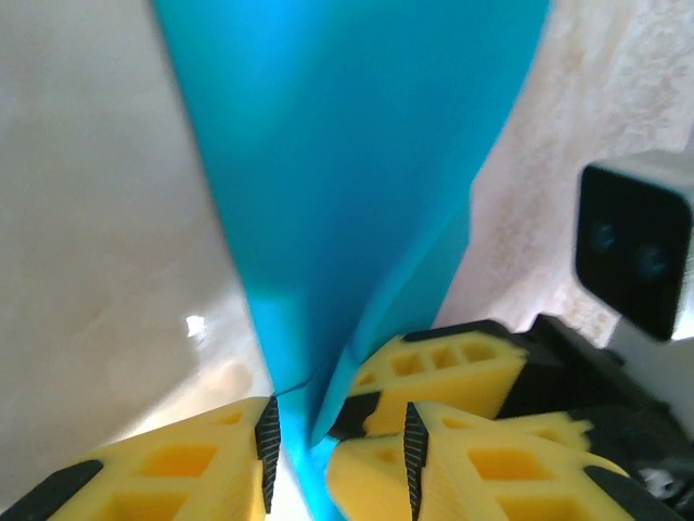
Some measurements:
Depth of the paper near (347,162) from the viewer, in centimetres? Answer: 11.3 centimetres or so.
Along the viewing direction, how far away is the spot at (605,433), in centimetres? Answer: I'd estimate 10.6 centimetres.
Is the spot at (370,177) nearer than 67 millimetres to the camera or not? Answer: no
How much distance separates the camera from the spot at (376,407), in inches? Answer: Roughly 5.0 inches.
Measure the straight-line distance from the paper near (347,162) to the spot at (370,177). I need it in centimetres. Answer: My estimate is 1.0 centimetres.
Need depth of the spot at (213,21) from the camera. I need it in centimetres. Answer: The depth is 7.7 centimetres.
